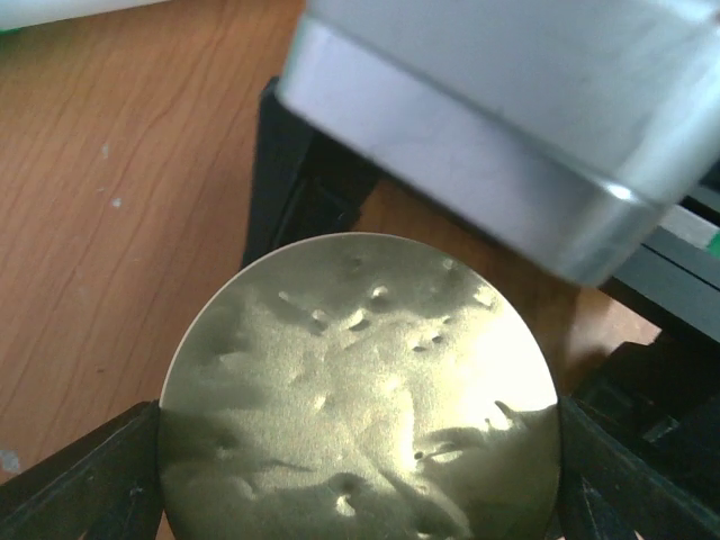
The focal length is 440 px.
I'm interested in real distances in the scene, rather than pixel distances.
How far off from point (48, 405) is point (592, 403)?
18.4 centimetres

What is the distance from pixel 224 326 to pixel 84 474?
0.114 ft

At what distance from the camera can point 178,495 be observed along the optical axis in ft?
0.279

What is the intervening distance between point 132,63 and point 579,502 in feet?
0.735

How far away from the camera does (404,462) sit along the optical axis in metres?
0.085

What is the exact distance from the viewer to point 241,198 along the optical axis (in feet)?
0.569

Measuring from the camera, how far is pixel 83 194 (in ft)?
0.584

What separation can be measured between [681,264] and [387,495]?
77mm

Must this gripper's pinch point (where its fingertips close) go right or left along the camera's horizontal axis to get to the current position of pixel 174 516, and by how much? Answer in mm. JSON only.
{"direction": "left", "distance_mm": 36}

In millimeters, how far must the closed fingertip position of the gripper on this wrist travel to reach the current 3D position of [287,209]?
59

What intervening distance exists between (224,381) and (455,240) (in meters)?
0.104

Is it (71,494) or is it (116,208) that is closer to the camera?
(71,494)

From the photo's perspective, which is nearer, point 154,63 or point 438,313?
point 438,313

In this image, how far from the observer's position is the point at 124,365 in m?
0.161

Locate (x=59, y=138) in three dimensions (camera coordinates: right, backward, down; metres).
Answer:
(-0.126, -0.185, -0.057)

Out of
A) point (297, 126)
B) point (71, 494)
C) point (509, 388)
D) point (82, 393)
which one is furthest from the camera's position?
point (82, 393)

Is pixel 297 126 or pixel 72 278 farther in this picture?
pixel 72 278

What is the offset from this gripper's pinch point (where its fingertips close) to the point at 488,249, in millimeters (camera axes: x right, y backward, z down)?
(48, -67, -43)

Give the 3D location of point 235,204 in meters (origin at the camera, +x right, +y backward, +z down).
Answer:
(-0.047, -0.173, -0.027)

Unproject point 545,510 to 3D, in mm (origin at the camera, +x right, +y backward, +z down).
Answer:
(36, -83, 46)

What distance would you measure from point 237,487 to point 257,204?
7.0 cm

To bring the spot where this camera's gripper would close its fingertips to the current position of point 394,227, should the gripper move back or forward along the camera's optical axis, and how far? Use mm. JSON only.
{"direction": "forward", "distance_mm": 72}

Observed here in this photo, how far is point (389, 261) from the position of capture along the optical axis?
9.3 centimetres

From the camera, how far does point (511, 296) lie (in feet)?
0.517

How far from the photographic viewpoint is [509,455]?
0.085m

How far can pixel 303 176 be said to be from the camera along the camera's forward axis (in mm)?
115

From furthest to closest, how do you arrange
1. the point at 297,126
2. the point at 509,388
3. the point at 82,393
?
the point at 82,393 > the point at 297,126 > the point at 509,388
